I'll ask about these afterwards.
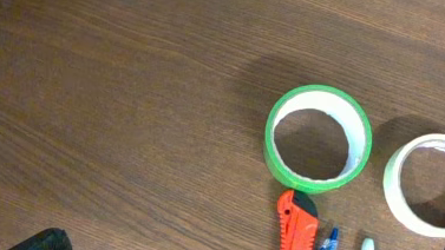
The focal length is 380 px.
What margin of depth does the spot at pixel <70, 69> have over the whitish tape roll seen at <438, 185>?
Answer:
Approximately 6.5 cm.
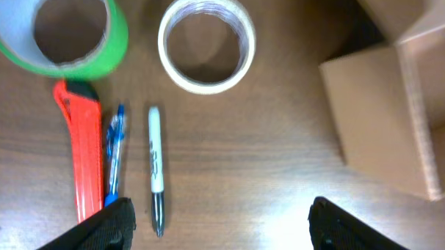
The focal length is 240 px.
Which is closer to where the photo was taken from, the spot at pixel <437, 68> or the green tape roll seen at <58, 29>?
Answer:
The green tape roll seen at <58, 29>.
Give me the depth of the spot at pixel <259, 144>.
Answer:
Approximately 26.7 cm.
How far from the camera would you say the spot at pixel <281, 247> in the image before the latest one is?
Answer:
Approximately 33.2 cm.
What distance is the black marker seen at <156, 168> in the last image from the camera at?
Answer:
Approximately 23.9 cm.
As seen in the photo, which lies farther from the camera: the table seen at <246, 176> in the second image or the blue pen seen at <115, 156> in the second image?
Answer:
The table.
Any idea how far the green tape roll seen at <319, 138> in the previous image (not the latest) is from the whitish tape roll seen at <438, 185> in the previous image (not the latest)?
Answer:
Approximately 12.0 cm.
